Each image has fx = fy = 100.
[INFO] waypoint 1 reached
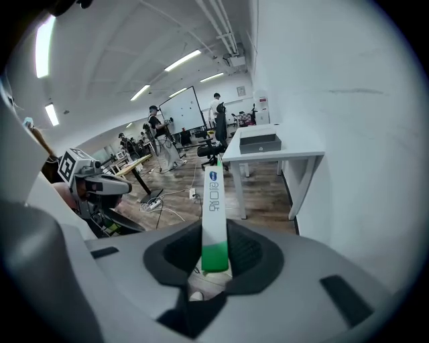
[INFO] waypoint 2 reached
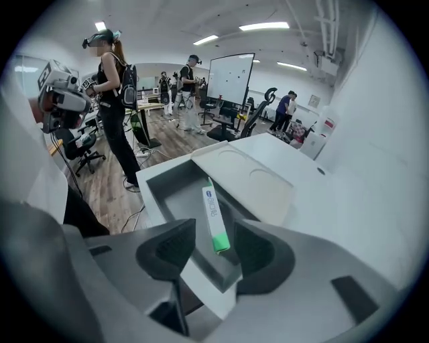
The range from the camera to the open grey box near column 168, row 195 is 0.22 m.
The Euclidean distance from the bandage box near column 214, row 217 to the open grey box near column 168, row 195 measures 0.14 m.
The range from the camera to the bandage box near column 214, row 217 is 0.14 m.
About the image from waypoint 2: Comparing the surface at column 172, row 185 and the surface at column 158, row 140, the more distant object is the surface at column 158, row 140.
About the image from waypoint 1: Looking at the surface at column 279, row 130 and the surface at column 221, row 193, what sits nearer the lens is the surface at column 221, row 193.
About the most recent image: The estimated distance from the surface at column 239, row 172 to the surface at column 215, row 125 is 3.04 m.
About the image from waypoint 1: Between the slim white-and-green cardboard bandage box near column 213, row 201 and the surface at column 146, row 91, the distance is 6.49 m.
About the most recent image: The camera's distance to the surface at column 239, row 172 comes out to 0.22 m.
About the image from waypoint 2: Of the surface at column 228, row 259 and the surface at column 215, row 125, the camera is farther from the surface at column 215, row 125.
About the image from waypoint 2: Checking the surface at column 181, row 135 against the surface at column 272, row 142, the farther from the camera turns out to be the surface at column 181, row 135.
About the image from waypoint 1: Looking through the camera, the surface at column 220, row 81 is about 4.52 m away.
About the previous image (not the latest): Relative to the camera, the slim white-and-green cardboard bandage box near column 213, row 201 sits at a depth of 0.10 m.
